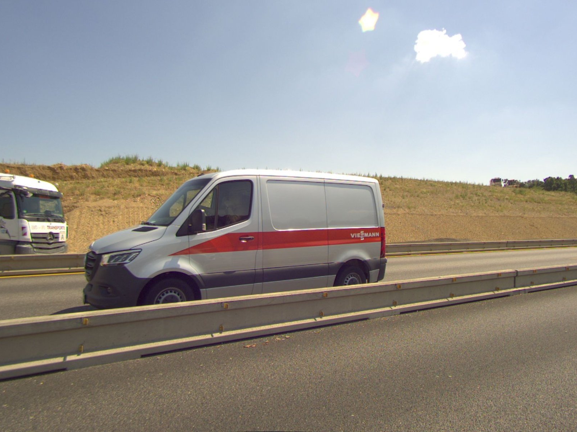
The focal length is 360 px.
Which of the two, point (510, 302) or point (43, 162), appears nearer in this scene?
point (510, 302)

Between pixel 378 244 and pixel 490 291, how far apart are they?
8.47 feet

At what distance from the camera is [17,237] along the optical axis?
36.8ft

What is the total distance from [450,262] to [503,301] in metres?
6.23

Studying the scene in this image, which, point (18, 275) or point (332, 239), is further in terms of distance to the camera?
point (18, 275)

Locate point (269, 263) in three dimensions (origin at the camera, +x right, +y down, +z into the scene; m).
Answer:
(-0.30, 0.72, 5.60)

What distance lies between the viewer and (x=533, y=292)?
7.86 metres

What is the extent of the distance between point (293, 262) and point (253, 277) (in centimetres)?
79

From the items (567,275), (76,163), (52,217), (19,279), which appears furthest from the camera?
(76,163)

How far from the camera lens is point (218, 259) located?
16.6 feet

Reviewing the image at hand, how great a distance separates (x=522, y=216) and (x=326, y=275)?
272ft

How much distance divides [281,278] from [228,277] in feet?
2.93

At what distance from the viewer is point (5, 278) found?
313 inches

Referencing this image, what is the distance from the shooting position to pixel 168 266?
16.4 feet

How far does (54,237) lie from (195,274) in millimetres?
10709

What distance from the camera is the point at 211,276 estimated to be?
5097 millimetres

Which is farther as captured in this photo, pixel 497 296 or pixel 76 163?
pixel 76 163

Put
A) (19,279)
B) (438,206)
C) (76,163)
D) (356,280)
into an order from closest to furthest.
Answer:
(356,280) → (19,279) → (76,163) → (438,206)

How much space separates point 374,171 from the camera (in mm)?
76519

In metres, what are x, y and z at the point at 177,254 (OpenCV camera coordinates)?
(-1.64, 0.55, 5.17)

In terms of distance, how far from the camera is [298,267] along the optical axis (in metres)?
5.85

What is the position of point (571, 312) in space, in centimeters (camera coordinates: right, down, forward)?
(475, 155, 612)

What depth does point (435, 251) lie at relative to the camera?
17275 millimetres
